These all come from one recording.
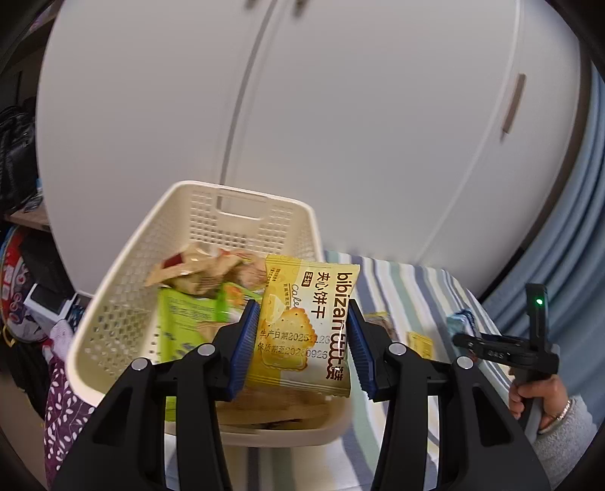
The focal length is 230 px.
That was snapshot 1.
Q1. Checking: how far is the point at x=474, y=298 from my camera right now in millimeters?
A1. 495 mm

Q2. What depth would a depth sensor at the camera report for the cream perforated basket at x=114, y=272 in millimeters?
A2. 147 mm

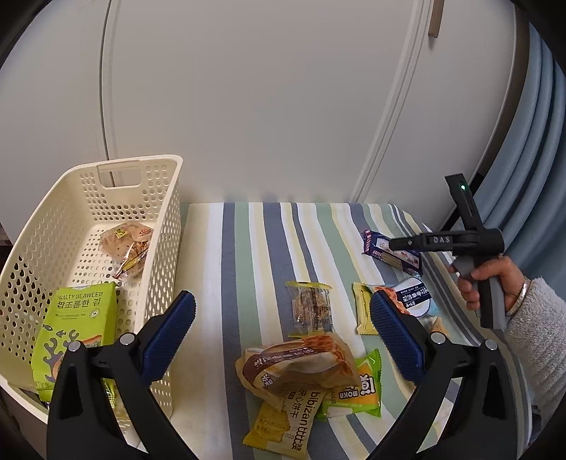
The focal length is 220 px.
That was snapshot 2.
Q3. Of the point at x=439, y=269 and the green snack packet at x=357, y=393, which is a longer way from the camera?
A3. The point at x=439, y=269

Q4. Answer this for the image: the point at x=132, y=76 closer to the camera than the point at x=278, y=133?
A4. Yes

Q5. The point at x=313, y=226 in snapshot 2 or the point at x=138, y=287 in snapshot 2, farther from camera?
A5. The point at x=313, y=226 in snapshot 2

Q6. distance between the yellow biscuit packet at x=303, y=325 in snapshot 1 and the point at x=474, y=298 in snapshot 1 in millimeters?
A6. 623 mm

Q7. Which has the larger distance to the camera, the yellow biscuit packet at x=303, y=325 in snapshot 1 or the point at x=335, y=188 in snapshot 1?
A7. The point at x=335, y=188 in snapshot 1

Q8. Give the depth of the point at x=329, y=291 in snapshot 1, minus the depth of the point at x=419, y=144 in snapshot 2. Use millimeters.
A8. -245 mm

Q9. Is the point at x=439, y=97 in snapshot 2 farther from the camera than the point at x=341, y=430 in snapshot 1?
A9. Yes

